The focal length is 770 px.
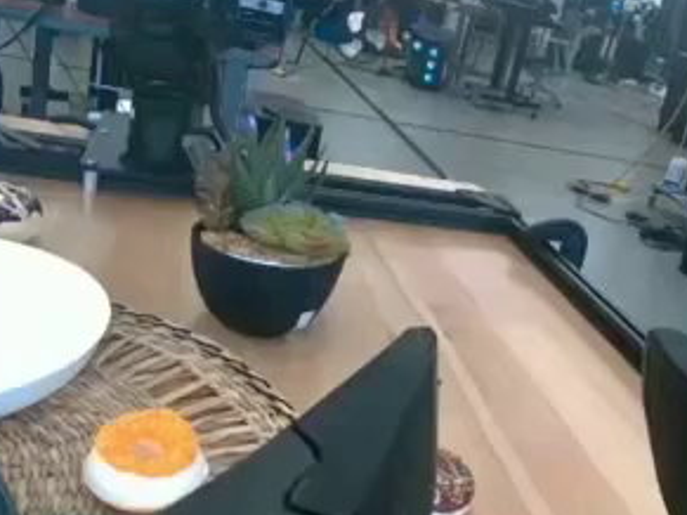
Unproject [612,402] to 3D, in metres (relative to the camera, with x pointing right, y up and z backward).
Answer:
(0.187, -0.101, -0.513)

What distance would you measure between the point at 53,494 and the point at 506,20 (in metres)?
5.151

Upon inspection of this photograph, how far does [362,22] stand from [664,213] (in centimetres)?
230.2

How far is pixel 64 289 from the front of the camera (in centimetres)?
47.6

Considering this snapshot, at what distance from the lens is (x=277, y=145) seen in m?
0.543

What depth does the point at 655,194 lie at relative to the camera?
4470mm

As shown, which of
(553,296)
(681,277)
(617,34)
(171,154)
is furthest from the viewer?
(617,34)

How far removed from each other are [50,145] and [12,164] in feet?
0.144

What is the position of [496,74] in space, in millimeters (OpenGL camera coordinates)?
(1060, 1257, -5159)

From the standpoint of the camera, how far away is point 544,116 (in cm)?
507.4

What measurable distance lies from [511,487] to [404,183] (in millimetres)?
536

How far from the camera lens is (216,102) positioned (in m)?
0.727

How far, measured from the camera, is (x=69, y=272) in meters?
0.485

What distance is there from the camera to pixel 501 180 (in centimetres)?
404.4

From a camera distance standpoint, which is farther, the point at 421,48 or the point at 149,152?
the point at 421,48

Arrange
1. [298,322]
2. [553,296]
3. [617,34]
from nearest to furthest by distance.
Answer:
[298,322] → [553,296] → [617,34]

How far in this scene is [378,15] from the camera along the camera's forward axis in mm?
5041

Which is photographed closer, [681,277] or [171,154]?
[171,154]

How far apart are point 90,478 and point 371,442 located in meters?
0.291

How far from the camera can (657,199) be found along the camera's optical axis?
4.435 m

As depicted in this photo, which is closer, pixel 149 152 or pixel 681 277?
pixel 149 152

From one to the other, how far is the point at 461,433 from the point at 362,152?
3465 millimetres

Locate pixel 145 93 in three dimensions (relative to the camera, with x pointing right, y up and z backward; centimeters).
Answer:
(-17.4, 14.8, -71.9)
